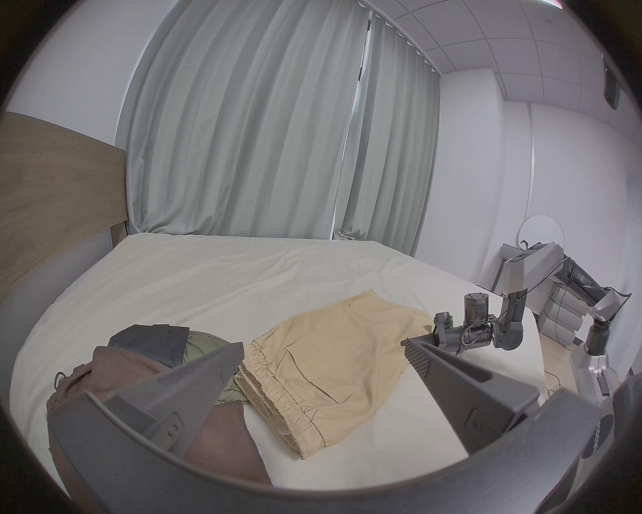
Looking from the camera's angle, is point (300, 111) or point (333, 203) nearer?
point (300, 111)

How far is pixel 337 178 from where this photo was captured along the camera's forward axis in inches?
50.60

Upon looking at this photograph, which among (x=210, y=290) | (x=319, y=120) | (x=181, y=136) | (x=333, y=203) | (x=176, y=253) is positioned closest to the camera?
(x=210, y=290)

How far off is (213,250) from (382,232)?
160.2cm

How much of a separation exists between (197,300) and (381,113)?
1806 mm

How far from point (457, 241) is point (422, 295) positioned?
1.634 metres

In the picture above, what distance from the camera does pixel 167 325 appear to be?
23.0 cm

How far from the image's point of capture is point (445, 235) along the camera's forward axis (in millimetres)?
1804

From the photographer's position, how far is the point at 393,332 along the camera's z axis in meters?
0.364

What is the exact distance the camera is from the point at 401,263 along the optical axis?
3.528ft

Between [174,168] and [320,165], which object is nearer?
[174,168]

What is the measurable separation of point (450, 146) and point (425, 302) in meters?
2.203

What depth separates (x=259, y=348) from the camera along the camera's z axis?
0.684ft

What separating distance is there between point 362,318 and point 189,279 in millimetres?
521

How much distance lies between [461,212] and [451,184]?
13.80 inches

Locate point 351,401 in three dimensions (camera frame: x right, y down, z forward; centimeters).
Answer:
(4.2, 19.9, 19.5)

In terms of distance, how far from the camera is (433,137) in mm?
1645

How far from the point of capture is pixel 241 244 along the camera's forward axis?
894mm

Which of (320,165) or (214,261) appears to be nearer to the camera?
(214,261)

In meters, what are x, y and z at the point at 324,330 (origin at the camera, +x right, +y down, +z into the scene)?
(0.007, 0.152, 0.344)

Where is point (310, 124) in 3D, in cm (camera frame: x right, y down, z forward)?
(-7.2, -91.6, 102.0)

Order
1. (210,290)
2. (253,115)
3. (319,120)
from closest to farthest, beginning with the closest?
(210,290), (253,115), (319,120)

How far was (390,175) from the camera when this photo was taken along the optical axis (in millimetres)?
1543
